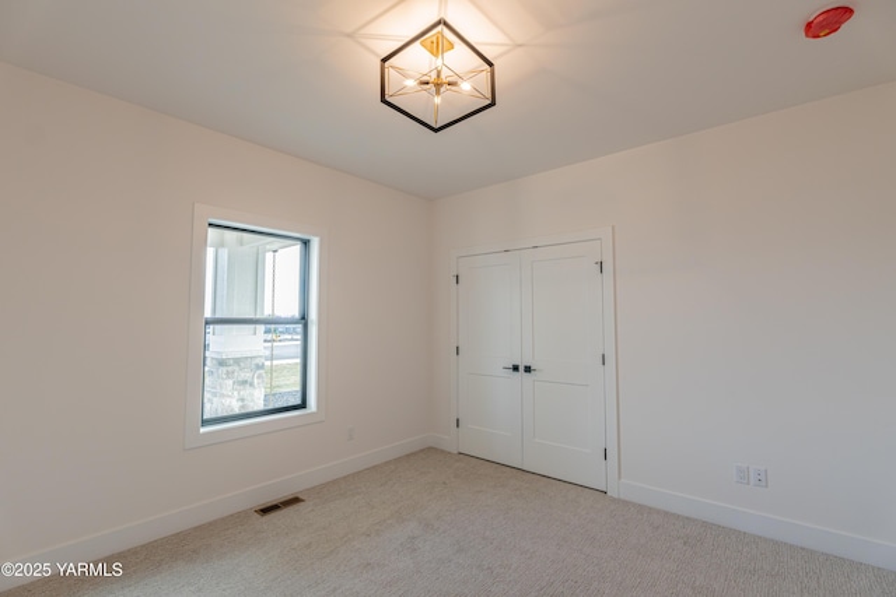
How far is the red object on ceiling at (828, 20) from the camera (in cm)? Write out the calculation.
Edges: (804, 35), (854, 9)
True size ≈ 25.6 cm
Size in pixels = √((854 - 804)² + (35 - 9)²) = 56 px
Focal length ≈ 410 px
Distance = focal length × true size / size in pixels = 410 × 25.6 / 56 = 187.4 cm
